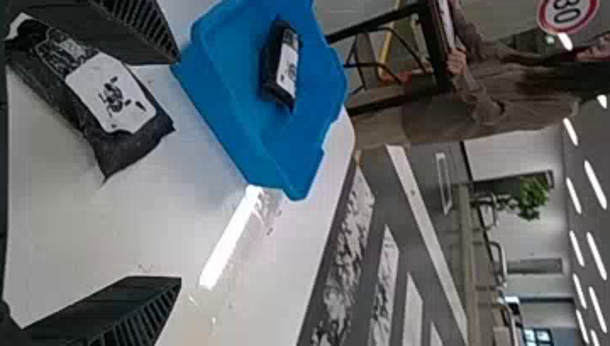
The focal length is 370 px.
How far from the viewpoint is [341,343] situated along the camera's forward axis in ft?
7.327

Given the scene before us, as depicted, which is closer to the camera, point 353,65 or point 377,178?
point 353,65

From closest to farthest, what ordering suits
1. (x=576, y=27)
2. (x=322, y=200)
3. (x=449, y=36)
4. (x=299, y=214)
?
(x=299, y=214) < (x=322, y=200) < (x=449, y=36) < (x=576, y=27)

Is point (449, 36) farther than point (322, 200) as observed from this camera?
Yes

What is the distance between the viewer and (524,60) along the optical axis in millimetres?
1403

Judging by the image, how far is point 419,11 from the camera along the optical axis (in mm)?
1212

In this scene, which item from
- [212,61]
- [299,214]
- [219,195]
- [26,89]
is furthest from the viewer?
[299,214]

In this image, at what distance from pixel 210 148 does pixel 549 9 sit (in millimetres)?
3990

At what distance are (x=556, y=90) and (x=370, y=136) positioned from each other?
735 mm

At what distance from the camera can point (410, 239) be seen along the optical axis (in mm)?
4014

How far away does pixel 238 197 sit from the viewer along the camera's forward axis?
0.468 metres

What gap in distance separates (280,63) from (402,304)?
3.288m

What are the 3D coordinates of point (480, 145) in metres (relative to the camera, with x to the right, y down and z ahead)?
(4.049, -0.648, 8.349)

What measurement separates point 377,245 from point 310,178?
2.705 meters

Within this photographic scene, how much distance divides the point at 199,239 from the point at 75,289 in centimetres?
13.2

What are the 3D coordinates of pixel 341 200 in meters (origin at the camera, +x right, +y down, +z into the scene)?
(0.259, 0.197, 2.609)

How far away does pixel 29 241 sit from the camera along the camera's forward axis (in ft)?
0.864

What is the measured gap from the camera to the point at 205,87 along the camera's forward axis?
0.393 meters

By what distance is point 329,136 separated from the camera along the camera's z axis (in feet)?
2.451

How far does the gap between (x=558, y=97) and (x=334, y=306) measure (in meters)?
1.622

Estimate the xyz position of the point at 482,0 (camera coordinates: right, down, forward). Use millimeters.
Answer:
(2094, -2039, 4235)

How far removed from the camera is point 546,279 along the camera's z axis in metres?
9.137

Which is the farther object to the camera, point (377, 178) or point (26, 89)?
point (377, 178)
